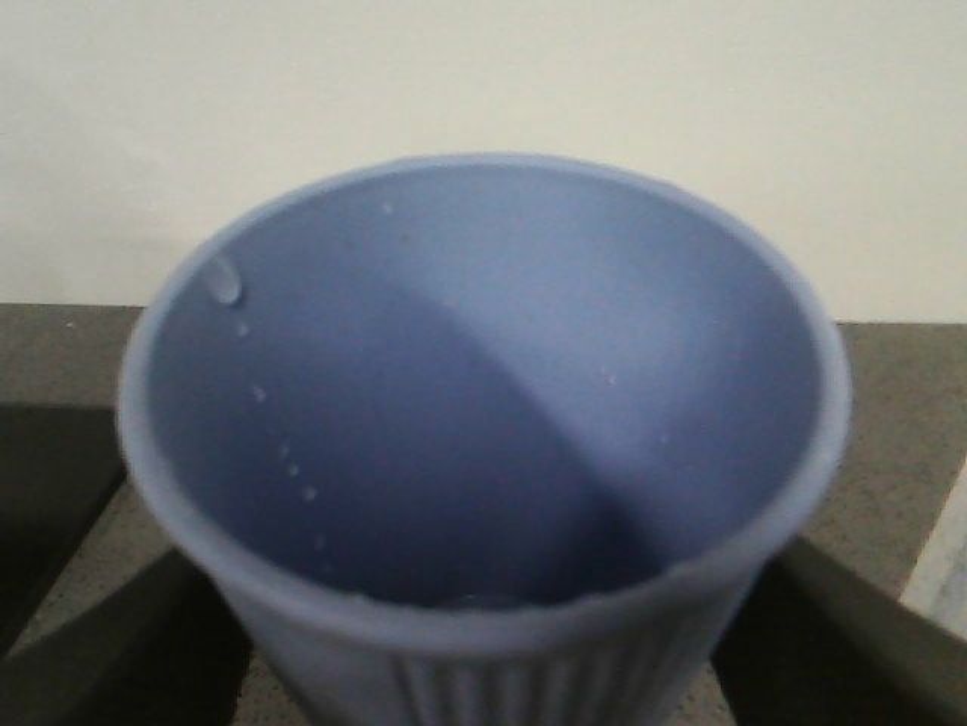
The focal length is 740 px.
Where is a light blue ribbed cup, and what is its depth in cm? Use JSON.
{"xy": [485, 424], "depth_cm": 15.4}
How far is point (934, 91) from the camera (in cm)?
36.3
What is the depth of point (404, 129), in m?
0.422
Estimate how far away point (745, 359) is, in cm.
10.2
